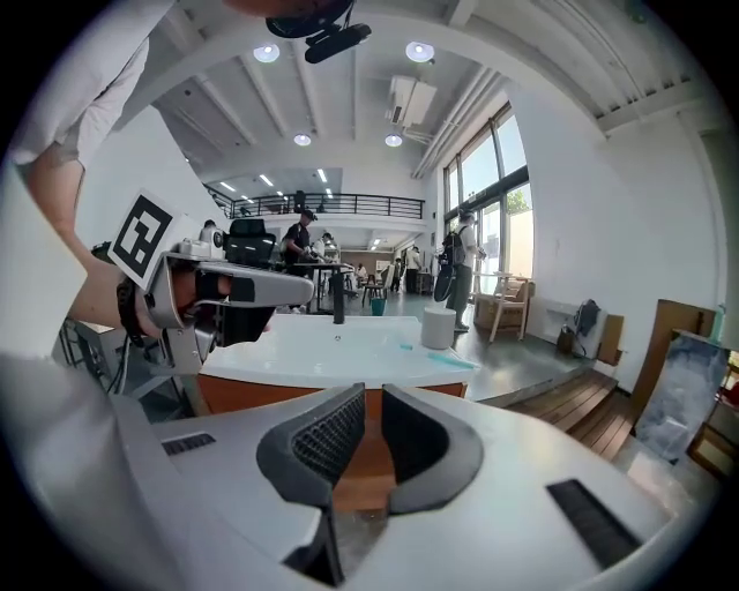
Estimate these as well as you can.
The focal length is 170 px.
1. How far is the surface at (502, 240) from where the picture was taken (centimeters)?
315.4
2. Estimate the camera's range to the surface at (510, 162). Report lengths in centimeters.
252.6
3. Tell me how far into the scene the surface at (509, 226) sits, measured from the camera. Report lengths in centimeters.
296.6
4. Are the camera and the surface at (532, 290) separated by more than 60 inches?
Yep.
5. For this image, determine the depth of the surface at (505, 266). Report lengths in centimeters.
313.0
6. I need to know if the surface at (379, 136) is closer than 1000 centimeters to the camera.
Yep.
